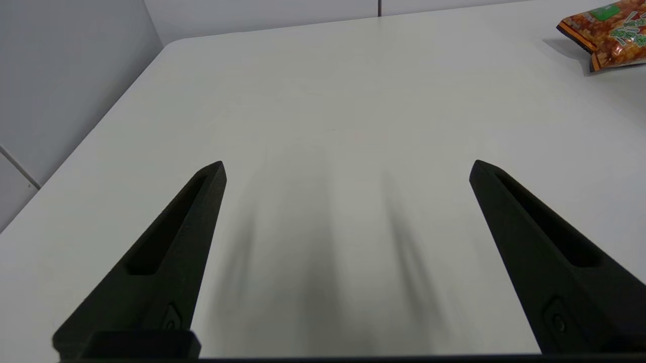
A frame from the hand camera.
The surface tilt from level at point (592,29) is 56°.
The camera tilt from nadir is 48°.
